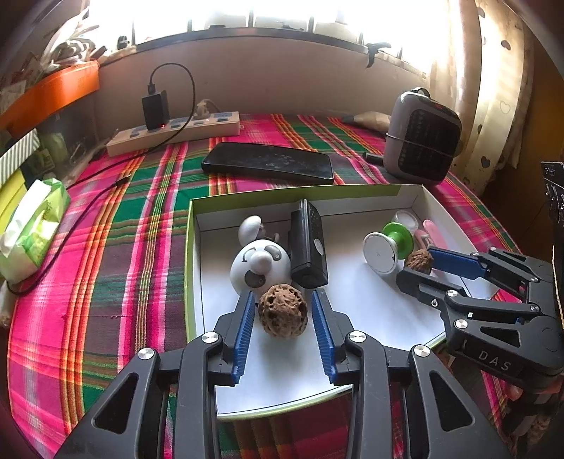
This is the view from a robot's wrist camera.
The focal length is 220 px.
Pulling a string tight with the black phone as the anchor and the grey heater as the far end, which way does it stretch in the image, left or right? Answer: right
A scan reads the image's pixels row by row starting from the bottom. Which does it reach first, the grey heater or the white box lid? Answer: the white box lid
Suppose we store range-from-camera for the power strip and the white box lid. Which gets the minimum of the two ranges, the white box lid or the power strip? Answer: the white box lid
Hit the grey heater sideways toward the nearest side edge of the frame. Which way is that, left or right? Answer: right
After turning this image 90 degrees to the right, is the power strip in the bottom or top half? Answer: top
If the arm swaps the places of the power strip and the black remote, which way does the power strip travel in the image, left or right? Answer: right
